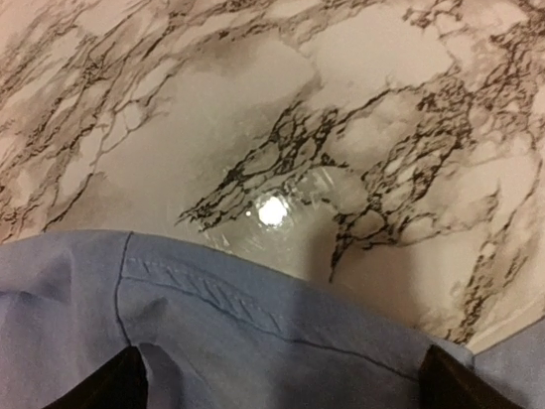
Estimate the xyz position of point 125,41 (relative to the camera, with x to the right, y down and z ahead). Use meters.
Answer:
(-0.069, -0.075, 0.135)

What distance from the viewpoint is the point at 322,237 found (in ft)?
0.378

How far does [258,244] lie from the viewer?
0.386ft

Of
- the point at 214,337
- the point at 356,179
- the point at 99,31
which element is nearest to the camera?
the point at 214,337

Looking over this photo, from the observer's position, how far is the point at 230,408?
0.297ft

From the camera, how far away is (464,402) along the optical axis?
6.6 centimetres

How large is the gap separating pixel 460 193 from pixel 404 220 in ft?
0.080

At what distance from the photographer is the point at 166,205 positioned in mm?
123

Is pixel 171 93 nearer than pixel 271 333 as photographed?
No

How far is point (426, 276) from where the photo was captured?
10.9 centimetres

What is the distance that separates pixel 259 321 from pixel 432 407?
6.1cm

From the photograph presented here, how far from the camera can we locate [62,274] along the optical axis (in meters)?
0.098

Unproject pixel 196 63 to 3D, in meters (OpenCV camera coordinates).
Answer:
(-0.032, -0.058, 0.129)

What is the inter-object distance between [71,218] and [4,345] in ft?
0.225

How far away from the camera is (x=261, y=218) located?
11.8cm

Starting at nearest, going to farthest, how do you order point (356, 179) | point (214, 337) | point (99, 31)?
point (214, 337)
point (356, 179)
point (99, 31)

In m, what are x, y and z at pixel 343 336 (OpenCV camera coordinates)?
(0.021, 0.039, 0.095)

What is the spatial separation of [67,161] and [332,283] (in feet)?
0.401

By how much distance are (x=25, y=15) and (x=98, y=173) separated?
13.4 centimetres

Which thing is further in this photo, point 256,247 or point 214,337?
point 256,247

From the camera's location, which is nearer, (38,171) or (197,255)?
(197,255)

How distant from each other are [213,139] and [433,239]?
88 mm

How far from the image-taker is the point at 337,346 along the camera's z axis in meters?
0.093
